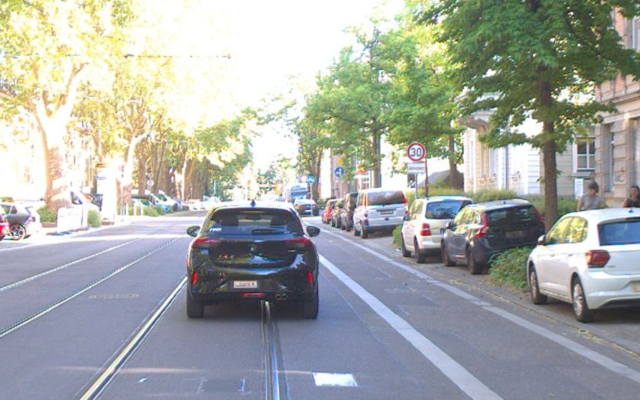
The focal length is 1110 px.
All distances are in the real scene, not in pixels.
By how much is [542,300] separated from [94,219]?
154 ft

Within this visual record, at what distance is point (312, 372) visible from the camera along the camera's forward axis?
9901mm

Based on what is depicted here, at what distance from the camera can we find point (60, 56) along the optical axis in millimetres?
60331

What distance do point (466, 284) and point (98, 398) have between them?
43.9 feet

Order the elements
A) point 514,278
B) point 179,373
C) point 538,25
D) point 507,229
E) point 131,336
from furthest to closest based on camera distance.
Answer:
point 507,229 > point 514,278 > point 538,25 > point 131,336 > point 179,373

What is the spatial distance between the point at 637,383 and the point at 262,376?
335 centimetres

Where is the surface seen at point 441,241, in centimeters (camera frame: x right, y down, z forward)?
(313, 101, 2862)

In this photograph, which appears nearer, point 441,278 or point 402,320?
point 402,320

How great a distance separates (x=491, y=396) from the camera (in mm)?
8902

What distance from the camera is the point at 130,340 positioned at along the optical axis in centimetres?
1214

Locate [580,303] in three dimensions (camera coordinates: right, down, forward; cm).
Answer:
(357, 135, 1516)

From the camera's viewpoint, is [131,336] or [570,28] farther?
[570,28]

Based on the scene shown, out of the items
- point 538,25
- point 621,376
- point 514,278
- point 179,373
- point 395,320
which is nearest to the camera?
point 179,373

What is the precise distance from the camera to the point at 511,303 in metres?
17.9

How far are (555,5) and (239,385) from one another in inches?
445

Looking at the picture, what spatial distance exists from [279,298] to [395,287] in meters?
6.84

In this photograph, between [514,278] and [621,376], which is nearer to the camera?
[621,376]

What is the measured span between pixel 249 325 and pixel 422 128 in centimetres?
2437

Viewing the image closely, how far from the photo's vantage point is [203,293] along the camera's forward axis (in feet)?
44.0

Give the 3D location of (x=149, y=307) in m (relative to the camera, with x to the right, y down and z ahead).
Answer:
(-2.40, 1.44, 15.76)

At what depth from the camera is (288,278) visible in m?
13.6

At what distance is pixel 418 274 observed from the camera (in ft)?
79.5

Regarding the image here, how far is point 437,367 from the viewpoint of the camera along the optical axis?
1041cm
